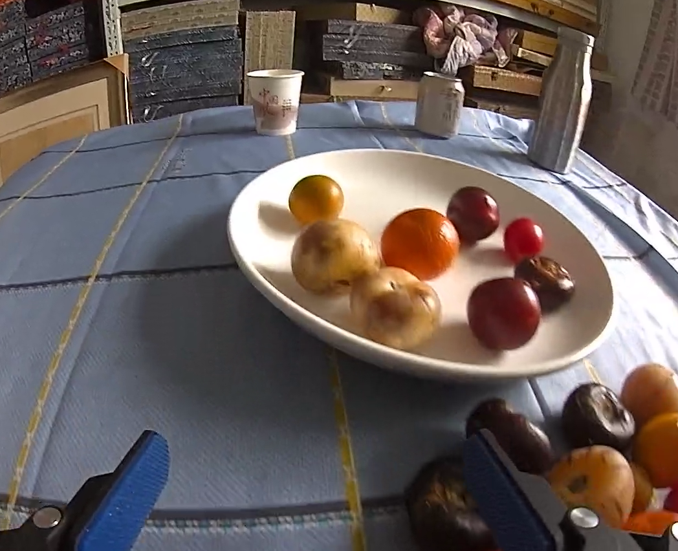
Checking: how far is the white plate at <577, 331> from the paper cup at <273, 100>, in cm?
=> About 42.6 cm
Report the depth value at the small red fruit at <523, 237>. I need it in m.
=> About 0.258 m
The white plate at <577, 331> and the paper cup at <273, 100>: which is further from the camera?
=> The paper cup
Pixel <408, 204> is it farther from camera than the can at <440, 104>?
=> No
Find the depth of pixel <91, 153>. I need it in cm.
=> About 46.0 cm
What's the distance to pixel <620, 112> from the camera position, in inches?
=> About 50.8 in
